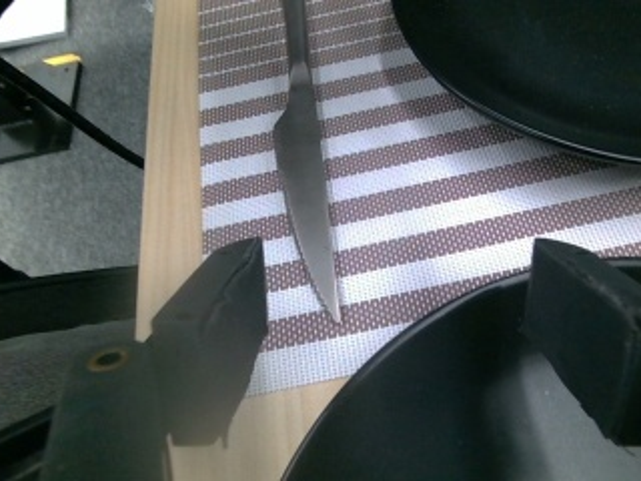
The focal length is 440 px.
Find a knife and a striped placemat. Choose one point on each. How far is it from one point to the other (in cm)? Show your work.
Knife: pixel (297, 135), depth ~ 19.6 cm
Striped placemat: pixel (453, 189), depth ~ 18.0 cm
Gap in the image plane ~ 7.2 cm
Depth gap = 19.6 - 18.0 = 1.6 cm
Total distance = sqrt(gap in the image plane**2 + depth gap**2) = sqrt(7.2**2 + 1.6**2) = 7.4 cm
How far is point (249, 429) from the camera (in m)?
0.15
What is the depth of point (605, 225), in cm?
16.6
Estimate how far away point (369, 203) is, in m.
0.18
